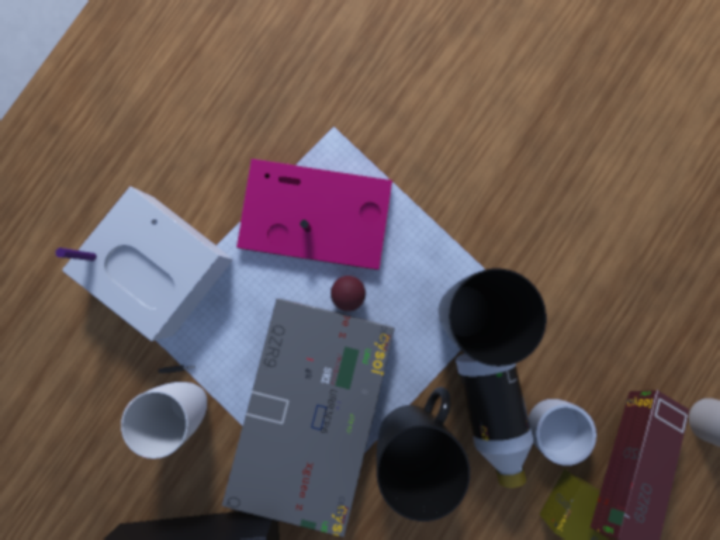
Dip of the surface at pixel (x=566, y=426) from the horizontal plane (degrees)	0
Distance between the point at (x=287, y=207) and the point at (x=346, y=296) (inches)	5
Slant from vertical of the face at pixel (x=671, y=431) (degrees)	72
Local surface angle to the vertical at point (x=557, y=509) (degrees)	1
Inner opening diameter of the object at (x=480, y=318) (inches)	3
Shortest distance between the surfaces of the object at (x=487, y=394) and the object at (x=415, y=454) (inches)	1
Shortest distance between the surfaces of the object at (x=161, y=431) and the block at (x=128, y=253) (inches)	2
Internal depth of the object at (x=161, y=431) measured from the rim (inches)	3
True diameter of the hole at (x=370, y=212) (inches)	1
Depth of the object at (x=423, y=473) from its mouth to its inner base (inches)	4
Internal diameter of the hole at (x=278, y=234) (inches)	1
